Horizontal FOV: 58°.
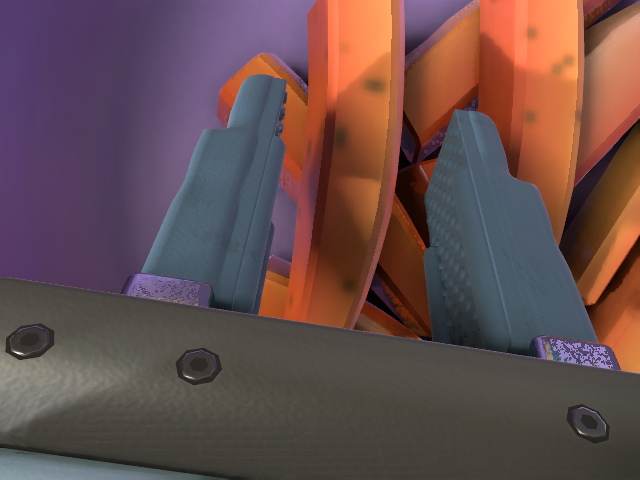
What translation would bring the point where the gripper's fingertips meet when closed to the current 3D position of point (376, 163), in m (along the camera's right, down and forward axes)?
(0.006, 0.004, 0.015)

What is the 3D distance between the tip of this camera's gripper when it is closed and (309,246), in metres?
0.035

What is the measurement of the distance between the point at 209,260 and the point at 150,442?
0.037 m

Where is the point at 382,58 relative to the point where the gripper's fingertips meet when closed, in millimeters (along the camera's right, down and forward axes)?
(8, -27, 16)

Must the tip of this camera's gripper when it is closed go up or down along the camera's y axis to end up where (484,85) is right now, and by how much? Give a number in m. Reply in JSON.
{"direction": "up", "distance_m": 0.024}

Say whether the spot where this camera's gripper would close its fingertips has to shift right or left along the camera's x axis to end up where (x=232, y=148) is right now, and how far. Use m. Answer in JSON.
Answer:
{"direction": "left", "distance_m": 0.027}

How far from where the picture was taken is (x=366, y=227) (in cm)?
16.6

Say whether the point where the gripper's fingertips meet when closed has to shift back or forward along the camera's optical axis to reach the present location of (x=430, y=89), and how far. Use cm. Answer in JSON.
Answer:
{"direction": "forward", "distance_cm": 4.1}

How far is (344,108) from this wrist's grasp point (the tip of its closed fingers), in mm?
20

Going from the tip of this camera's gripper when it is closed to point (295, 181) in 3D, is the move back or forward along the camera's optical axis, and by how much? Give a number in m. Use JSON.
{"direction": "forward", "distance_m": 0.043}

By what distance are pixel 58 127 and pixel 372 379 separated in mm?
171

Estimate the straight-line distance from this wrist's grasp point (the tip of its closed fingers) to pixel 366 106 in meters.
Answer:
0.020

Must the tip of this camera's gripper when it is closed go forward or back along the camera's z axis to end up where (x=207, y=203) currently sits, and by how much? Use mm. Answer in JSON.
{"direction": "back", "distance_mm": 53}

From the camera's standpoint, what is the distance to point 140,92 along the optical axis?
210 mm

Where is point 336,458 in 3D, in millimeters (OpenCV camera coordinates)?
(2, 21, 57)

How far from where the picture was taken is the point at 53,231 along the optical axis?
194 millimetres

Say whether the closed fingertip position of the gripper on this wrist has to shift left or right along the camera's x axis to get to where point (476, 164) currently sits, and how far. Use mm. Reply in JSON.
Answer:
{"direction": "right", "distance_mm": 23}

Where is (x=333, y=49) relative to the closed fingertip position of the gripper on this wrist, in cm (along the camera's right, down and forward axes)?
(-0.7, -2.9, 1.6)

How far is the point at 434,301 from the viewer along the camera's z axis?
0.407ft
